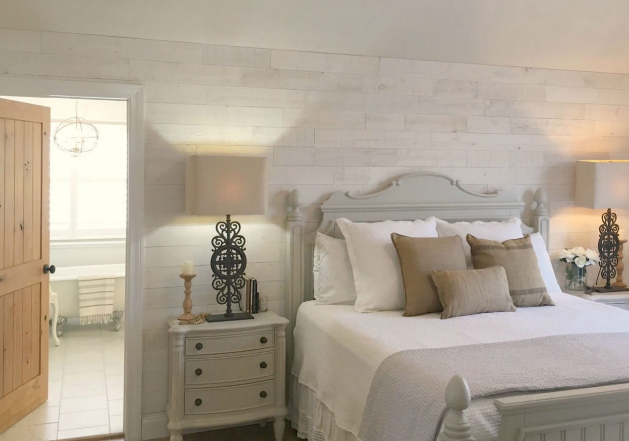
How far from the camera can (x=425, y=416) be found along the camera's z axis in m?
2.19

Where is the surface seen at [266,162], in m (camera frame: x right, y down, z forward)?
(-0.26, -0.32, 3.50)

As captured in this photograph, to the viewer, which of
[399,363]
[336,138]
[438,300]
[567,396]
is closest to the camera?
[567,396]

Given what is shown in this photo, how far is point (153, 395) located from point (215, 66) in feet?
6.19

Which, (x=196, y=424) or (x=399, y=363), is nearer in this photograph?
(x=399, y=363)

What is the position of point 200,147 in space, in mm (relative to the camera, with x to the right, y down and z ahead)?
(-641, -413, 3618)

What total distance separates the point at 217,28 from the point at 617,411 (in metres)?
2.63

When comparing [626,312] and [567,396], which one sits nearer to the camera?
[567,396]

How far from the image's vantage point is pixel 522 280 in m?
3.46

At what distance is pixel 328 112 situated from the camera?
3869 millimetres

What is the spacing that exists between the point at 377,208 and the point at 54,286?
11.3 feet

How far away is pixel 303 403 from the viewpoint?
138 inches

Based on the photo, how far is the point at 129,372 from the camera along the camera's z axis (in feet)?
11.6

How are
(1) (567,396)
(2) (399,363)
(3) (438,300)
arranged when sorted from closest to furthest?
(1) (567,396), (2) (399,363), (3) (438,300)

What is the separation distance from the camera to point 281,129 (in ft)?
12.4

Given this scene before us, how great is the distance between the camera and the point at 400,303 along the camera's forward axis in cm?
343

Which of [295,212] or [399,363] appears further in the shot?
[295,212]

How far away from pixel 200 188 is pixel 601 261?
113 inches

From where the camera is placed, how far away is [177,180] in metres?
3.58

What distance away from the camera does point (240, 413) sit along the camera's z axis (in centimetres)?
341

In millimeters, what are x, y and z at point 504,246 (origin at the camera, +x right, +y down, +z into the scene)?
(1054, 145, 3558)

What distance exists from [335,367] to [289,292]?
837mm

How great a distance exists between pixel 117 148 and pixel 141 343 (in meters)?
3.46
